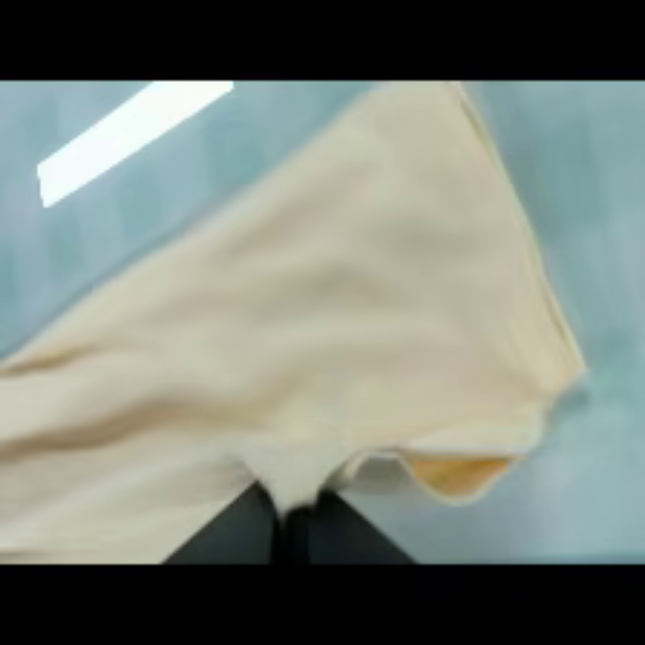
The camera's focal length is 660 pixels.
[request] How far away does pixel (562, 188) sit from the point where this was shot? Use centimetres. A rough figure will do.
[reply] That's 27cm.
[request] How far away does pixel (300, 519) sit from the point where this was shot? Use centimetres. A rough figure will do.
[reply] That's 17cm.
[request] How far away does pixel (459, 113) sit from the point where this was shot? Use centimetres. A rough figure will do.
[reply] That's 29cm.
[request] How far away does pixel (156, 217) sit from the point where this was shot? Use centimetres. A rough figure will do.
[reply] That's 40cm.
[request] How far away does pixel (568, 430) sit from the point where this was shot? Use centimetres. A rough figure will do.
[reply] That's 27cm.
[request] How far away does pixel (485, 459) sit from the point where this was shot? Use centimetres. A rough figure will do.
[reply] That's 29cm.
